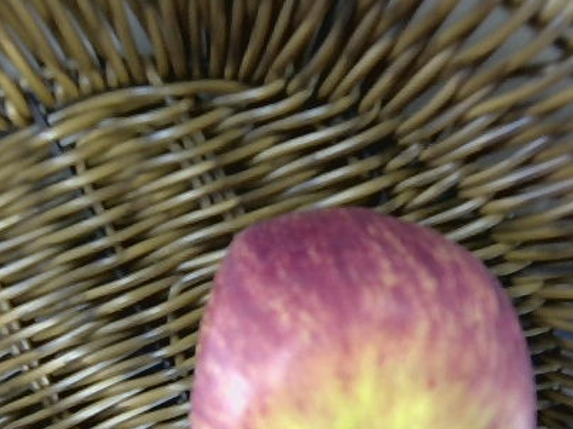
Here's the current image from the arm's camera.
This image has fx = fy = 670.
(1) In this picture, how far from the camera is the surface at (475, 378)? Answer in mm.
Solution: 105
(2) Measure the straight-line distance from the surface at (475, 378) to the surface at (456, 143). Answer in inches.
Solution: 2.8
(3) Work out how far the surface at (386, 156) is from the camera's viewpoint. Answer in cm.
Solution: 17.1
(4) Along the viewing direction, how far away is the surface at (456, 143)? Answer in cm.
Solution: 16.2
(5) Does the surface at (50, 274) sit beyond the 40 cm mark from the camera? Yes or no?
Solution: No
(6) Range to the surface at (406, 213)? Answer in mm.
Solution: 175
